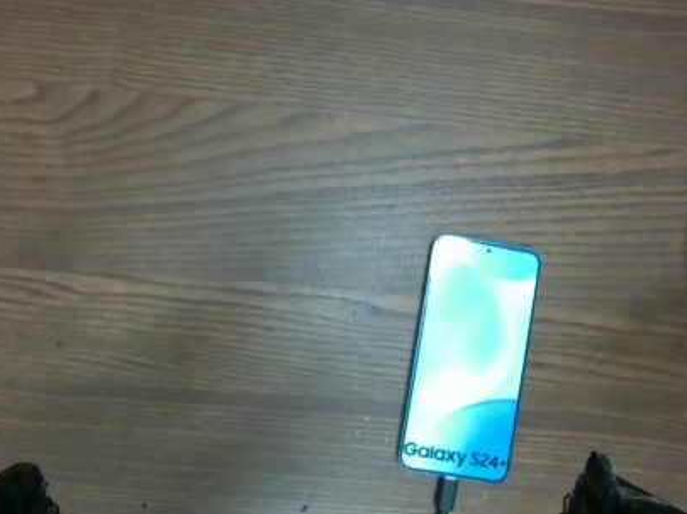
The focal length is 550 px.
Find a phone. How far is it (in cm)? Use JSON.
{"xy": [462, 406], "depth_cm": 36.8}
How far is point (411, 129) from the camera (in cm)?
37.7
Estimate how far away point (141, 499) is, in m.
0.358
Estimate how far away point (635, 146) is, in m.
0.390
